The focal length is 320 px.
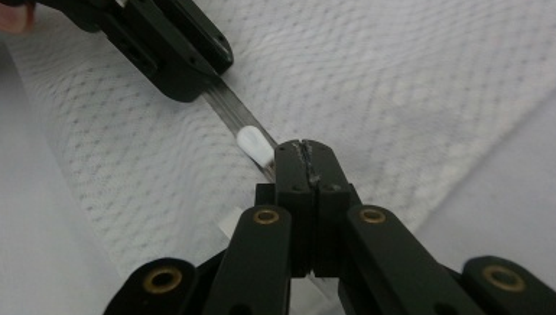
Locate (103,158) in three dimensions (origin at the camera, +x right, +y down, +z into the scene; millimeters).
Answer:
(-83, 0, 150)

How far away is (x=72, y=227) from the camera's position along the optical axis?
13.9 centimetres

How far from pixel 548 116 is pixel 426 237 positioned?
0.069 m

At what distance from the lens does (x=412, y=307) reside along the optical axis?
1.74 inches

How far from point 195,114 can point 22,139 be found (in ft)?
0.329

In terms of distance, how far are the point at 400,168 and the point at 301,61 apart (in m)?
0.070

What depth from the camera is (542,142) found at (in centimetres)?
11.5

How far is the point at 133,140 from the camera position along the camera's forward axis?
0.499 ft

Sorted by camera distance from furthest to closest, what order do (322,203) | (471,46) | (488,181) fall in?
(471,46) → (488,181) → (322,203)

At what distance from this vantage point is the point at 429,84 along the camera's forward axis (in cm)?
13.4

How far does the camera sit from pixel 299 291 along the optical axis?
94 mm

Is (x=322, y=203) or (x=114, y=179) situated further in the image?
(x=114, y=179)

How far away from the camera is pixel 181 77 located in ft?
0.395

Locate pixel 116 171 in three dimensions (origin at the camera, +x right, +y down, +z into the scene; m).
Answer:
(-0.075, 0.006, 0.147)

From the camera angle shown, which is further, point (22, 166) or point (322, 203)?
point (22, 166)

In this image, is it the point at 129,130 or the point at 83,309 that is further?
the point at 129,130

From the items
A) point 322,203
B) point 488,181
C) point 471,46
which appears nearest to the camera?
point 322,203

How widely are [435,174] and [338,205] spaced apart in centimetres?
6.3

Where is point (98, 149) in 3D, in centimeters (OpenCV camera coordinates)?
(-8.6, -0.4, 15.2)

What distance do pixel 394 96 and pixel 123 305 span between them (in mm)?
123

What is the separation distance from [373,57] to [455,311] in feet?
0.412

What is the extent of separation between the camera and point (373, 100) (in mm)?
135

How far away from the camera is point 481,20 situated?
5.62 inches
